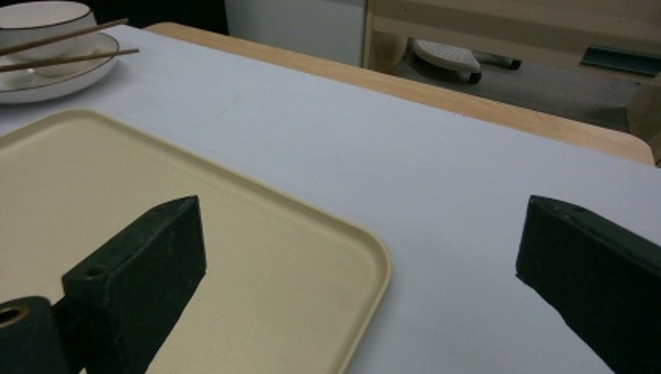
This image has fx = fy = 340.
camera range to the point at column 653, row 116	124.3 cm.
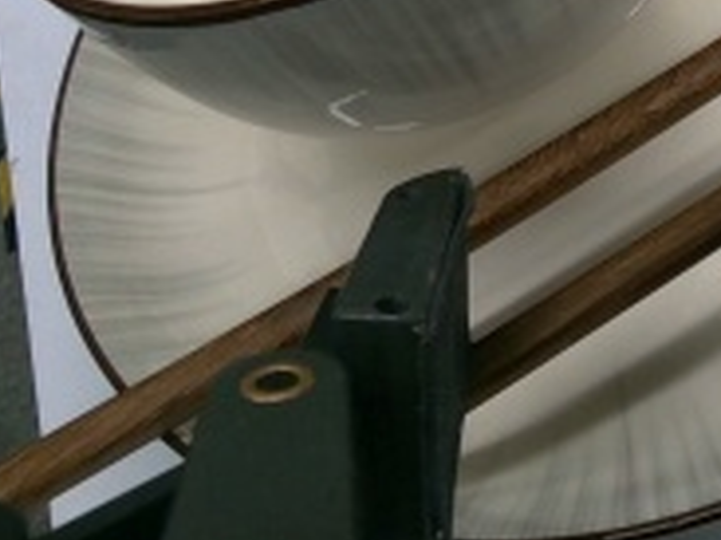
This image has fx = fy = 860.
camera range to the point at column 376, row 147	16.5 cm.
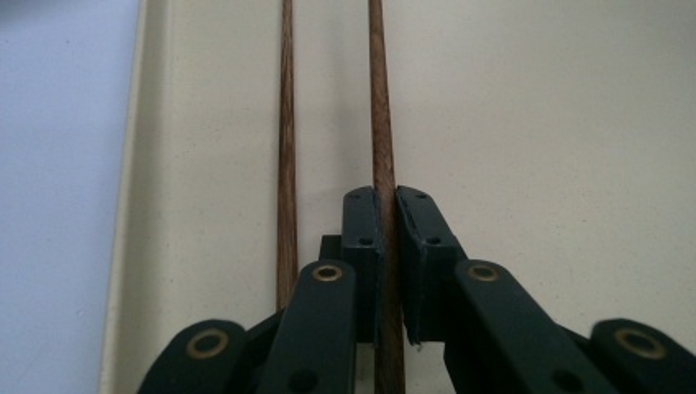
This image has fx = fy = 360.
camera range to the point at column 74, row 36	14.7 cm.
